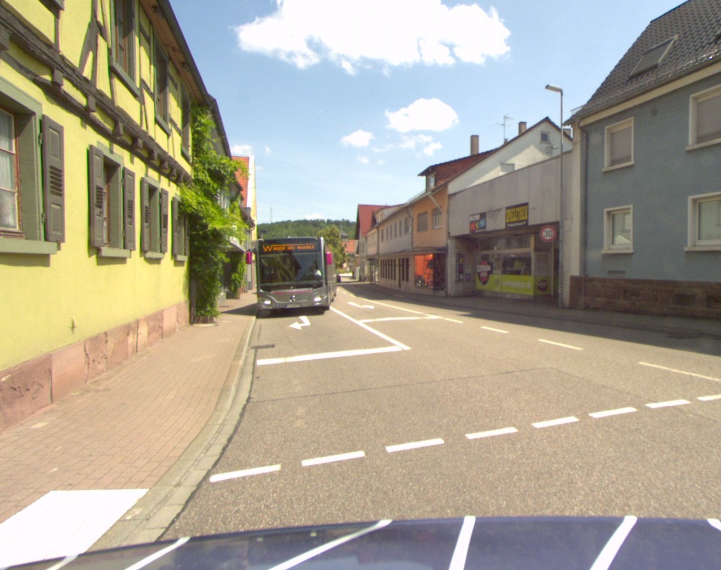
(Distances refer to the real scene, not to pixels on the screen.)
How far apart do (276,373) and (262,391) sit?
4.26 feet

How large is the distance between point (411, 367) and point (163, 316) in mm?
6518

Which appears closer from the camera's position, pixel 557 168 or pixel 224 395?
pixel 224 395

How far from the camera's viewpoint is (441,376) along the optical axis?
24.6 feet

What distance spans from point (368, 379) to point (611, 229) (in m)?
10.8

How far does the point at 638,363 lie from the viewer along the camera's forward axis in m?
7.30

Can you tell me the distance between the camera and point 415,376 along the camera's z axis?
765cm

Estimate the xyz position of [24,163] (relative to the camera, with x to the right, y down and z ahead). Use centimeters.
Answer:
(-341, -129, 604)

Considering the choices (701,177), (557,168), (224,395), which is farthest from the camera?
(557,168)

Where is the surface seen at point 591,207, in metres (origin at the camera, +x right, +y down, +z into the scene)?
(7.92, -2.63, 14.84)

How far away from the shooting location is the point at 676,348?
839cm

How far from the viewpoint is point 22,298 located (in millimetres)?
5989

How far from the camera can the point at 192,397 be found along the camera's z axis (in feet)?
23.3

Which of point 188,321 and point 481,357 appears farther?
point 188,321

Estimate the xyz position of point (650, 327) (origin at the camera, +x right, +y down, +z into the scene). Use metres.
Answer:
(7.38, 1.11, 10.77)

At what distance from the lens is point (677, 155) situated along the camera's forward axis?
1130 cm

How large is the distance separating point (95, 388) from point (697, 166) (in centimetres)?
1345

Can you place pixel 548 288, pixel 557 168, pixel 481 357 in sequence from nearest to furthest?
pixel 481 357 < pixel 557 168 < pixel 548 288

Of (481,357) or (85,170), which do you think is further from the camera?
(481,357)

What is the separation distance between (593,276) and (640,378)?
961cm

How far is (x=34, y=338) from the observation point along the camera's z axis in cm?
625

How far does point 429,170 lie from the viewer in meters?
32.4

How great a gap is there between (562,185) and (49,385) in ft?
50.6
